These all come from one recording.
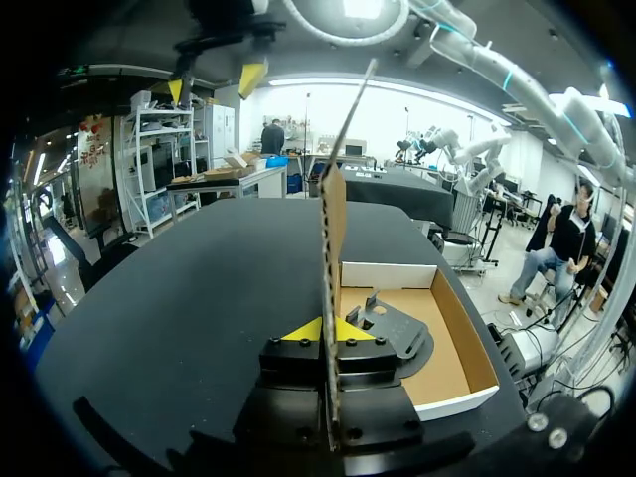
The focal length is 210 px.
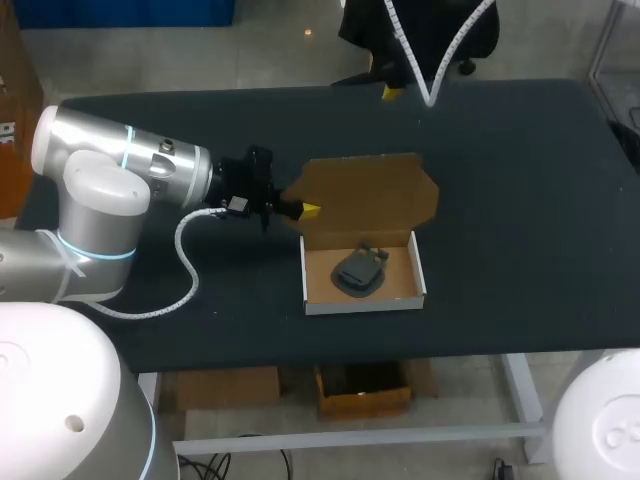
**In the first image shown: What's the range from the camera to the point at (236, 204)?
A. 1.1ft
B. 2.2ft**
B.

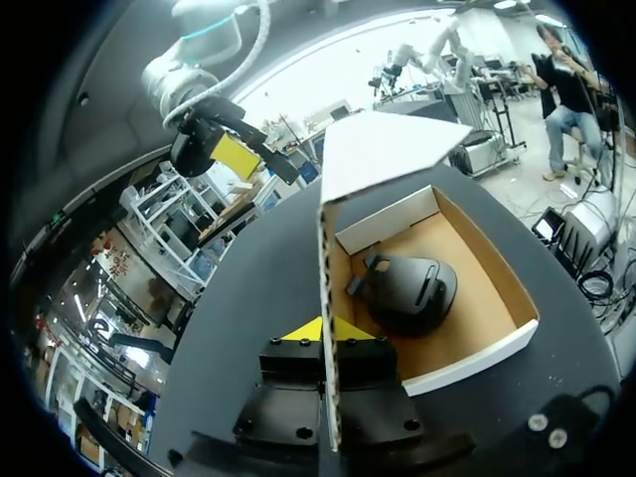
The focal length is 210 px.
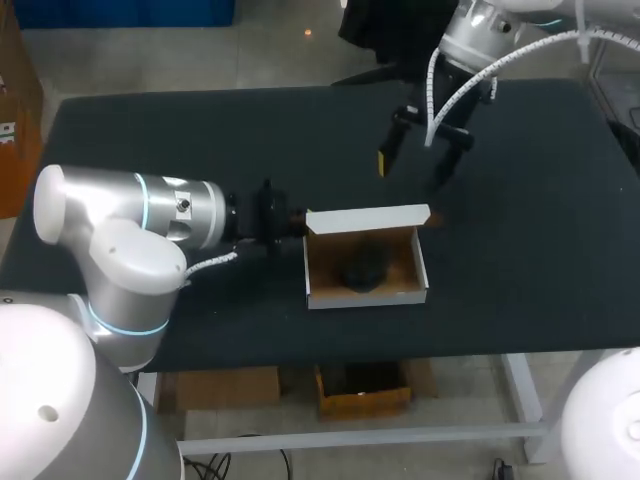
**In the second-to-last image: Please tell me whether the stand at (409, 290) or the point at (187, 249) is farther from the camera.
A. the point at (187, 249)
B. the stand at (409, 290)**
A.

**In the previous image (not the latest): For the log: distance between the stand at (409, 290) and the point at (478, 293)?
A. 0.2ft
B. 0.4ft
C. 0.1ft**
A.

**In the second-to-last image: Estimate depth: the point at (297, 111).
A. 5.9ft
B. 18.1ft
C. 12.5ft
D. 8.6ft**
C.

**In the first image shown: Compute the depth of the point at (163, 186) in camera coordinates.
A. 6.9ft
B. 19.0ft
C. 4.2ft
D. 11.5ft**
A.

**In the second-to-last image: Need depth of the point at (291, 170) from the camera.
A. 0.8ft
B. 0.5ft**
A.

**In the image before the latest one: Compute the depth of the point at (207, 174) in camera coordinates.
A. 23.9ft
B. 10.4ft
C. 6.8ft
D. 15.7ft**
B.

